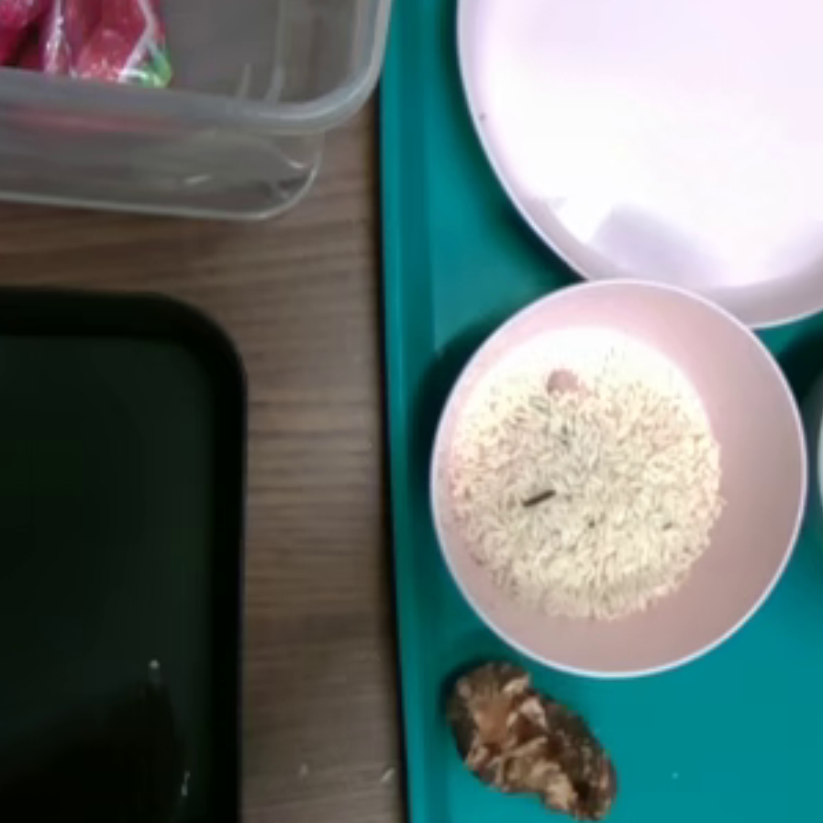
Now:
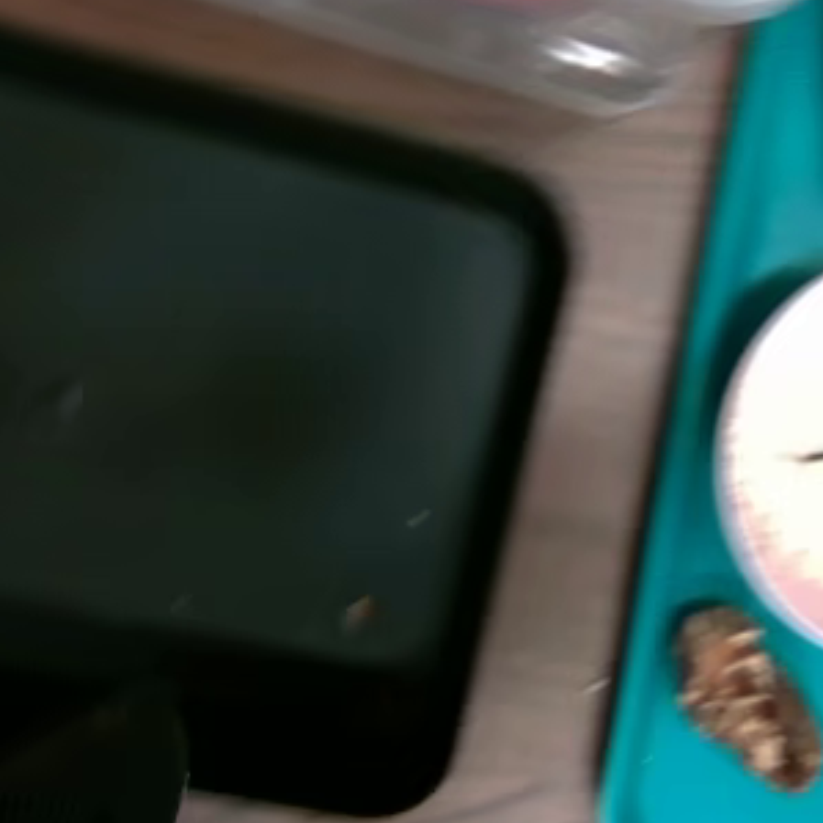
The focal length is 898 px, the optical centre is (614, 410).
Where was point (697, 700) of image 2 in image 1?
[485, 759]
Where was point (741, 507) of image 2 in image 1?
[483, 563]
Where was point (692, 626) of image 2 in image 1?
[462, 689]
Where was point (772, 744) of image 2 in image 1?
[564, 779]
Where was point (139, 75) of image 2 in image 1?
out of view
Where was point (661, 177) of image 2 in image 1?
[326, 267]
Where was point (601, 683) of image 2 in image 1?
[392, 770]
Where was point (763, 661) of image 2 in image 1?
[536, 704]
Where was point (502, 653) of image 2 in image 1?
[279, 773]
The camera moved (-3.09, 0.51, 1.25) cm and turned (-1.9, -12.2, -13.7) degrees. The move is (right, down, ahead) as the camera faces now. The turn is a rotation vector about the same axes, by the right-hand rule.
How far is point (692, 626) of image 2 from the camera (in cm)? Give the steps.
In image 1: (462, 689)
Lens distortion: small
With the camera's turn undone = (462, 689) rotated by (1.9, 12.2, 13.7) degrees = (597, 632)
Shift in x = 597 - 692 = -95 px
Pixels from centre = 597 - 614 = -17 px
Depth = (focal length * move right - pixels from centre * move ahead) / shift = (898 * (-3.09) - (-17) * 1.25) / (-95) = (-2774.82 - (-21.25)) / (-95) = -2753.57 / (-95) = 29.0 cm
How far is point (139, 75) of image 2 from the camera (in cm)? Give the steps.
In image 1: out of view, so can't triangulate
Depth by eye: about 25.1 cm
